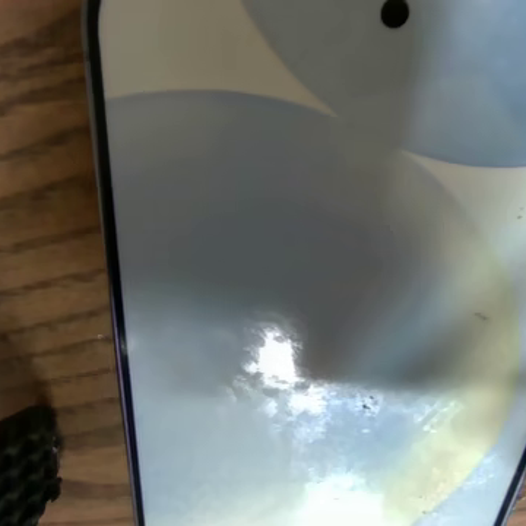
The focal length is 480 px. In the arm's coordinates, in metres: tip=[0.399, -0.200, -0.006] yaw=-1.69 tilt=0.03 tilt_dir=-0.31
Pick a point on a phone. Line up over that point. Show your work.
Phone: pixel (377, 155)
Spot straight below the gripper: (281, 431)
Error right in the picture ≈ 0.013 m
Error up in the picture ≈ 0.058 m
Picture right, in the arm's axes = (cos(yaw), sin(yaw)) = (cos(-1.69), sin(-1.69)) = (-0.119, -0.993)
Picture up, in the arm's axes = (-sin(yaw), cos(yaw)) = (0.993, -0.119)
Move = error right * picture right + error up * picture up = 0.013 * (-0.119, -0.993) + 0.058 * (0.993, -0.119) = (0.056, -0.020) m
Goal = tip + move = (0.399, -0.200) + (0.056, -0.020) = (0.455, -0.220) m
Length of the move = sqrt(0.056^2 + (-0.020)^2) = 0.059 m
Already lined up (within 0.02 m)? 0.059 >= 0.02, so no
